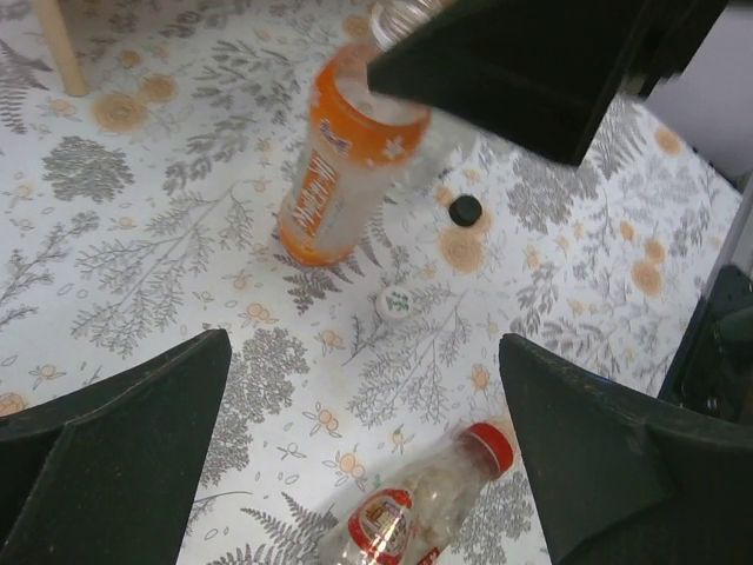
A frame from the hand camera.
<question>If the robot's leftward approach in the camera view was meant to end in line with the red cap near (485, 432), which error did it make, stopped short or overshot?</question>
<answer>Overshot</answer>
<question>Going to the red cap near (485, 432) after the orange bottle near (365, 134), would the gripper head left or right?</question>
<answer>Right</answer>
<question>If the image is revealed gradually from the bottom up, which of the black cap near (466, 211) or the red cap near (485, 432) appears first?</question>
<answer>The red cap</answer>
<question>If the orange bottle near (365, 134) and the red cap near (485, 432) were towed in a line straight toward the camera, would the red cap near (485, 432) be in front?</question>
<answer>No</answer>
